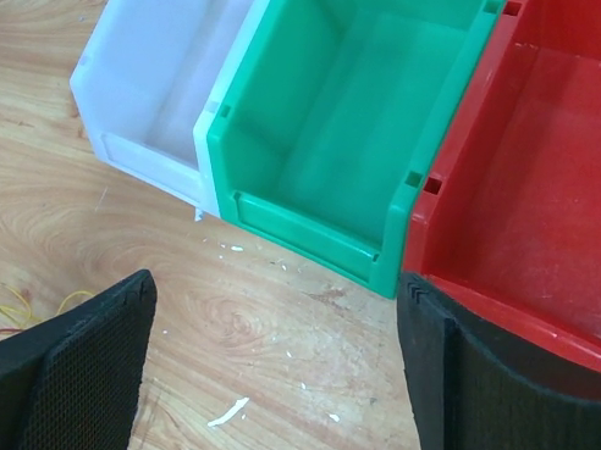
- Give the depth of the spot at pixel (54,240) relative to the camera.
a) 26.5 cm b) 42.7 cm
- b) 42.7 cm
- From the camera, how far is the spot at pixel (447,31)?
a) 20.8 cm b) 51.3 cm c) 32.6 cm d) 80.7 cm
- c) 32.6 cm
- Which one is closer to the lens, the spot at pixel (572,251) or the spot at pixel (97,437), in this image?
a) the spot at pixel (97,437) b) the spot at pixel (572,251)
- a) the spot at pixel (97,437)
